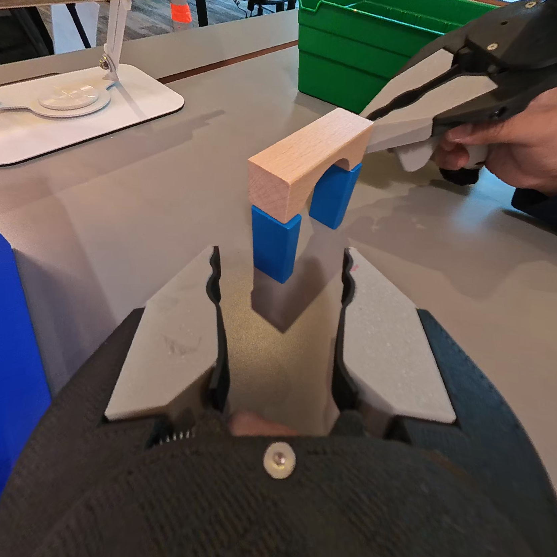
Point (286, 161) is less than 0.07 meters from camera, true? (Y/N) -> N
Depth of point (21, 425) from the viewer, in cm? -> 11.6 centimeters
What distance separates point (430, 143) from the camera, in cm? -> 20.6 centimeters
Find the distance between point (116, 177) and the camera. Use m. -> 0.261 meters
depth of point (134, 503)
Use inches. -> 1.8 inches
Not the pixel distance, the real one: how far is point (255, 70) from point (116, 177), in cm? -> 31.4 centimeters
